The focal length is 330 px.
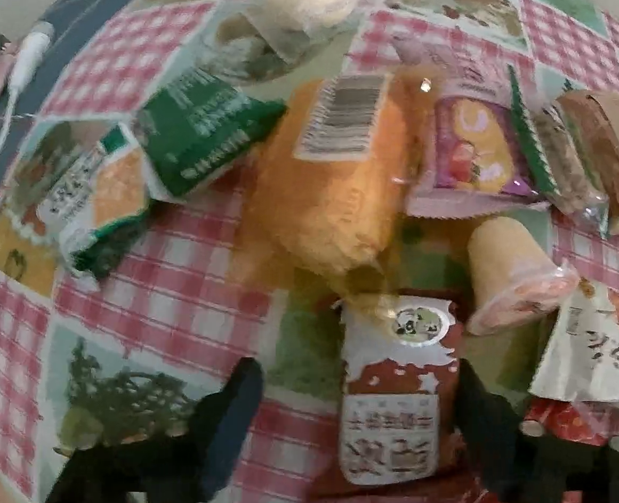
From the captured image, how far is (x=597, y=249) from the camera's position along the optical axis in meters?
0.127

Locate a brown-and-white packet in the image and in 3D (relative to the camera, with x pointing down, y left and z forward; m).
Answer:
[392,392], at (0.044, -0.026, 0.094)

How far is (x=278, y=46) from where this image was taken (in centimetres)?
15.3

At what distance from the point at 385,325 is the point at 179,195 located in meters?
0.092

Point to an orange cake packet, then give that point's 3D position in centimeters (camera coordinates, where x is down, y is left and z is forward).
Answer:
[331,184], at (-2.0, -0.6, 9.6)

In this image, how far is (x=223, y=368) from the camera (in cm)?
12.4

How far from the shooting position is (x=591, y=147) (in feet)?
0.412

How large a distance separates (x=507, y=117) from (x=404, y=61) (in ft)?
0.200

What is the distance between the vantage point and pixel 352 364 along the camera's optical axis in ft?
0.332

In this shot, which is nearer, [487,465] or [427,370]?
[487,465]

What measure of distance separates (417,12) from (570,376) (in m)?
0.248

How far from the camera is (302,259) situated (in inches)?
4.03

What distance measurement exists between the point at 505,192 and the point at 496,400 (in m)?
0.084

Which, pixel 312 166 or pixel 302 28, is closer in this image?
pixel 312 166

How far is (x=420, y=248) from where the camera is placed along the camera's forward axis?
0.133m

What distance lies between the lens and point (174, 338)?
0.129m

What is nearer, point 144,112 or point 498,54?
point 144,112

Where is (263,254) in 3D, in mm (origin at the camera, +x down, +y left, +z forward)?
(1, 15, 106)

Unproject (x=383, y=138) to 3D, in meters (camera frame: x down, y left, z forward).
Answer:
(-0.038, -0.023, 0.102)
